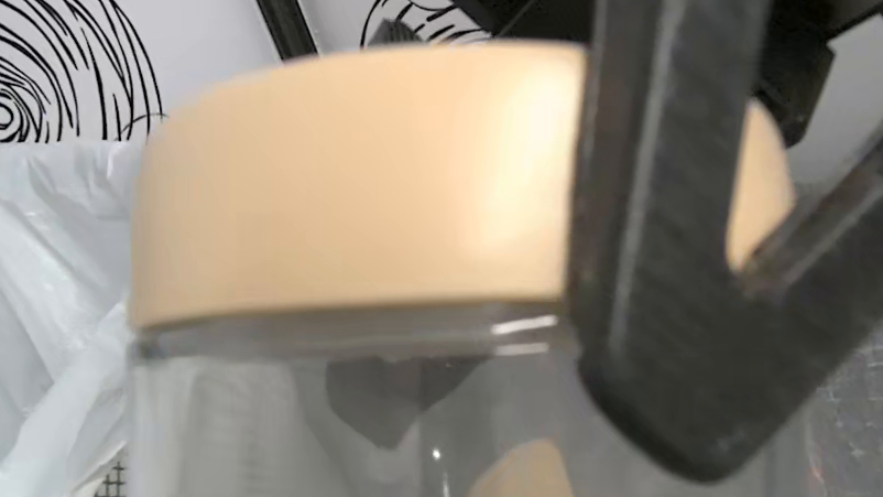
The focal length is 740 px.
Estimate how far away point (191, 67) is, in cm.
71.3
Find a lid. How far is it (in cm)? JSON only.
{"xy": [346, 181], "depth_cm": 5.9}
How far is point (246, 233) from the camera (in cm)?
6.2
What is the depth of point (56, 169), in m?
0.29
